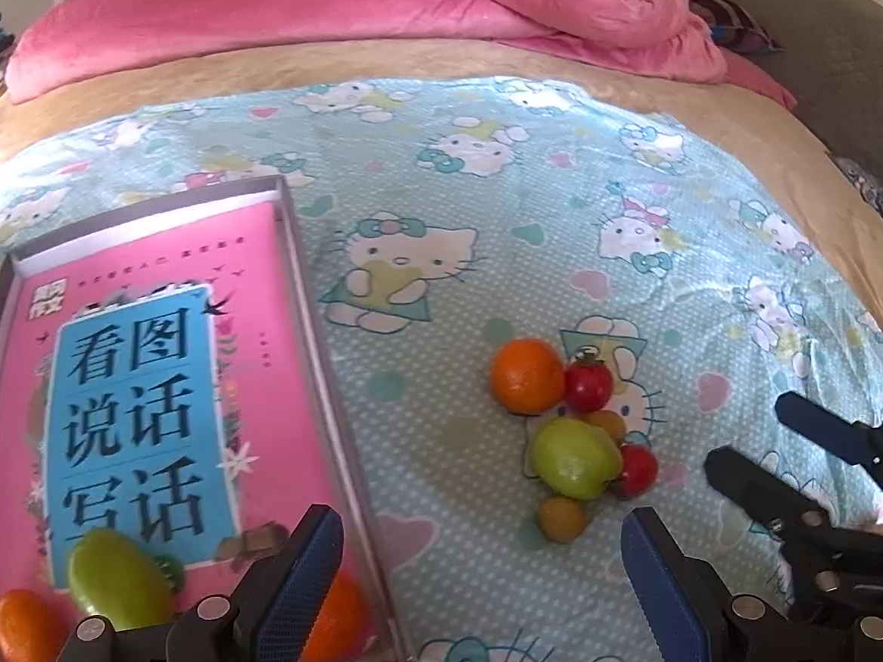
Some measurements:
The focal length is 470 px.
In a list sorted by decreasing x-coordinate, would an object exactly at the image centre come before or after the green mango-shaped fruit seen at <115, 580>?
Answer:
before
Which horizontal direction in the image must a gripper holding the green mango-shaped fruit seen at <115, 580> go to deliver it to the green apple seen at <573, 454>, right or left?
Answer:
right
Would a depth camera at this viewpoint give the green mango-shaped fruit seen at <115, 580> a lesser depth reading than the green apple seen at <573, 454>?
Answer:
yes
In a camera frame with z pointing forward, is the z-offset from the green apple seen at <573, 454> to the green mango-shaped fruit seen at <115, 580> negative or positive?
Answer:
negative
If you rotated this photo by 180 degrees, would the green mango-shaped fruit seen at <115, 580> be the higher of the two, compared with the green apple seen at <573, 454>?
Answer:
yes
